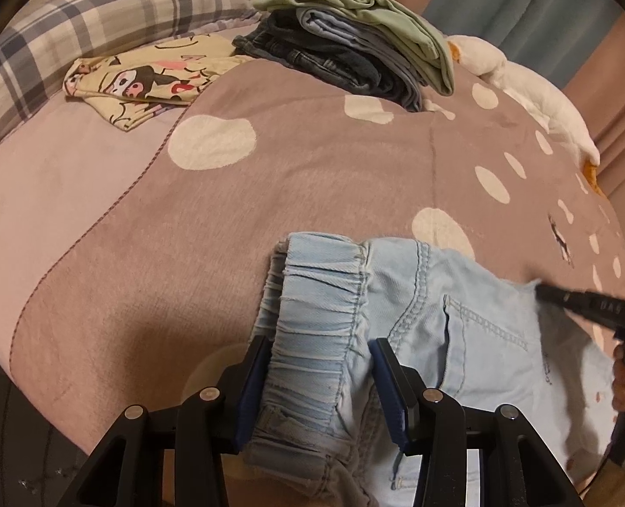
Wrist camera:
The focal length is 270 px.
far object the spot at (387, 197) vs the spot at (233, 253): The spot at (387, 197).
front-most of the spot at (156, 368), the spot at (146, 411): The spot at (146, 411).
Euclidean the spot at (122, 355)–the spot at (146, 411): 5 cm.
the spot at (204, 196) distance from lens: 16 cm.
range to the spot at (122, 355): 10 cm.
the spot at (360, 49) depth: 26 cm.
